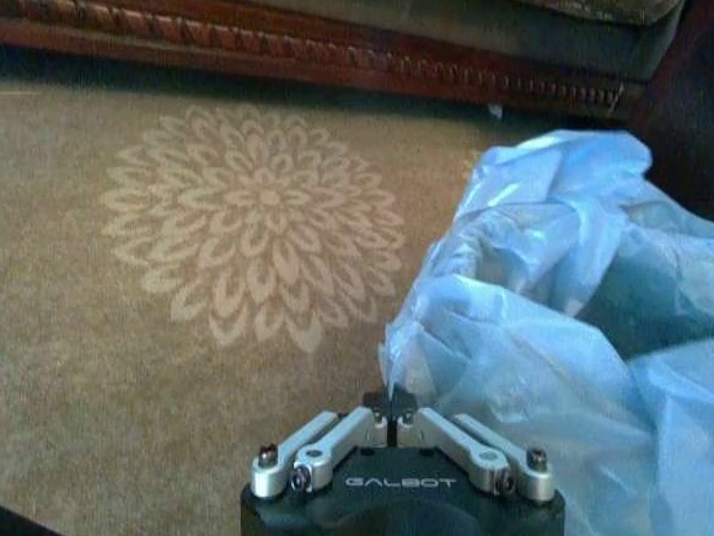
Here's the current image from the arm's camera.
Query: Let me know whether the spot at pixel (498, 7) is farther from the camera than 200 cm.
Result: No
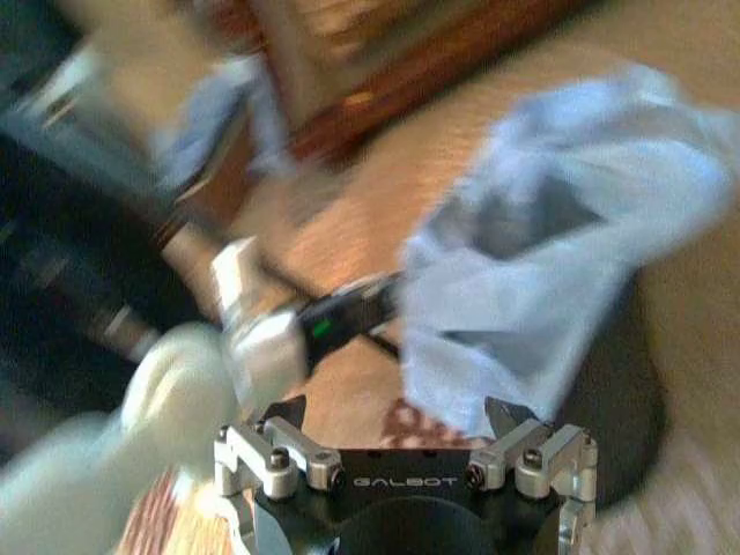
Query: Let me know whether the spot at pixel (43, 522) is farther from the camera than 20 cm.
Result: Yes
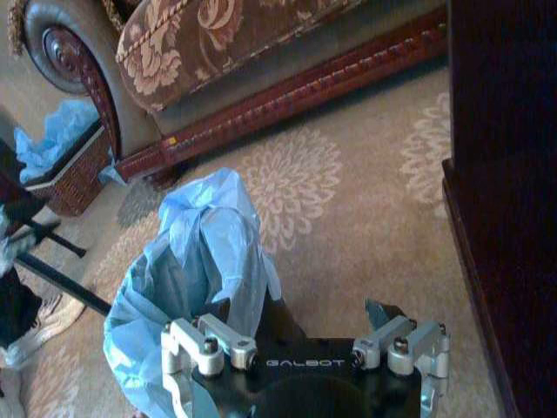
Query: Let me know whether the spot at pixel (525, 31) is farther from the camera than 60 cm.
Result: No
